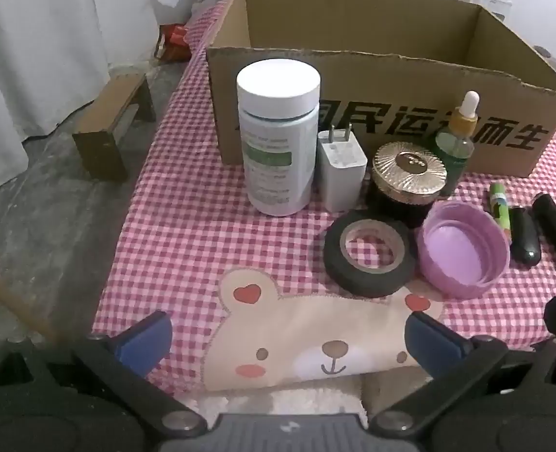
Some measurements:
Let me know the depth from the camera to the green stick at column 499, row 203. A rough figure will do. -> It's about 0.28m away.
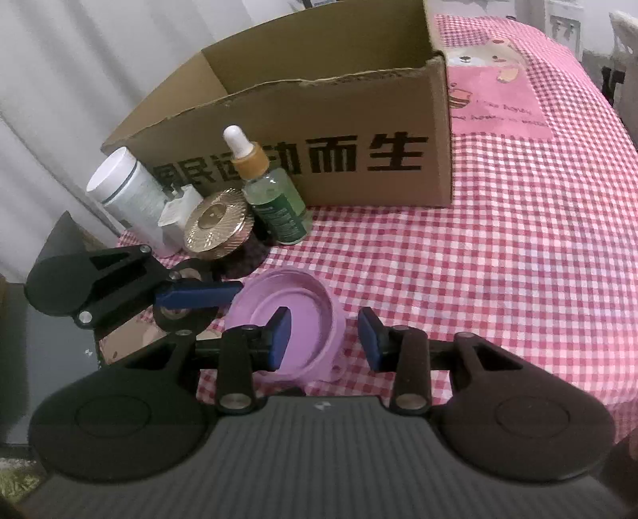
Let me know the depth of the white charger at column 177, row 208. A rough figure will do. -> It's about 0.23m away.
